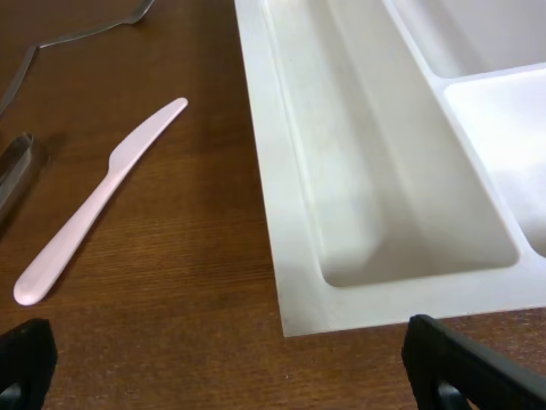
### From the wrist camera view, is the pale plastic knife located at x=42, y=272 on the gripper's left side? (yes/no)
Yes.

### Where along the depth axis is the pale plastic knife, counting from the camera, in inches?
8.6 in.

